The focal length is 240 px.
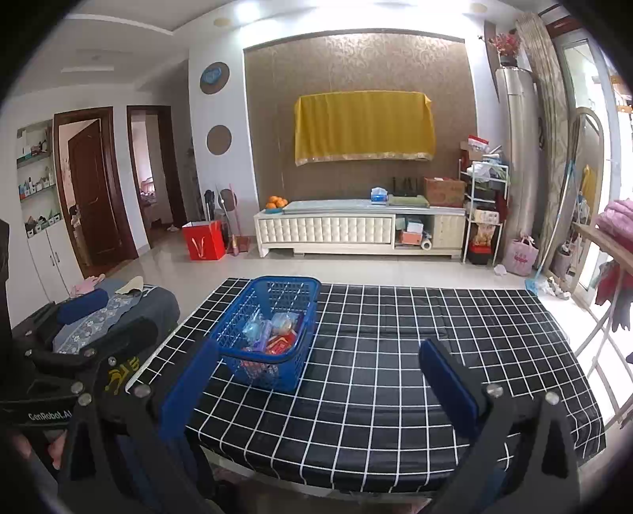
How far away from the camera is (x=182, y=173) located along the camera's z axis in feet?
10.147

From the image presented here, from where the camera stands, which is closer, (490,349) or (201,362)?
(201,362)

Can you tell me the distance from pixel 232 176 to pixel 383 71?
5.622ft

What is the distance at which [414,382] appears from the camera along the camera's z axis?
42.1 centimetres

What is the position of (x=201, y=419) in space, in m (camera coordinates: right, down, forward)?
(-0.223, 0.291, 0.362)

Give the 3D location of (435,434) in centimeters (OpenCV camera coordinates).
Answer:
(20.3, 28.4, 30.7)

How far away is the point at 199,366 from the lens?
0.089 meters

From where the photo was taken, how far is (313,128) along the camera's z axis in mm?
1763

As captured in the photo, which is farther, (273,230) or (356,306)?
(273,230)

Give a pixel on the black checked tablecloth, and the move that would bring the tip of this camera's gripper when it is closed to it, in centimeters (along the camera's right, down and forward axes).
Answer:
(396,356), offset (17.2, 15.5, 36.0)

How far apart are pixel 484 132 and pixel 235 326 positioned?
7.587ft

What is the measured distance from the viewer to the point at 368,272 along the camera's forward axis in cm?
170.8

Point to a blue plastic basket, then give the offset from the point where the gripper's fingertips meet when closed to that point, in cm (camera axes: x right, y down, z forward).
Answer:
(269,328), offset (-10.6, 9.4, 38.5)

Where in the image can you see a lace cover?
(111, 312)

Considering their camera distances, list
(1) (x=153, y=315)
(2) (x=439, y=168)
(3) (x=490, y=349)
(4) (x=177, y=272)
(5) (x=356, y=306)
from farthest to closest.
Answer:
(4) (x=177, y=272) → (2) (x=439, y=168) → (1) (x=153, y=315) → (5) (x=356, y=306) → (3) (x=490, y=349)

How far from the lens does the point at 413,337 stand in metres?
0.534

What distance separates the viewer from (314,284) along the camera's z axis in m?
0.561

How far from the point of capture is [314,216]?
1839mm

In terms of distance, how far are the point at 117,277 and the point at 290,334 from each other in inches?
104.60

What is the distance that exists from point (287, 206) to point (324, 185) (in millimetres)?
386
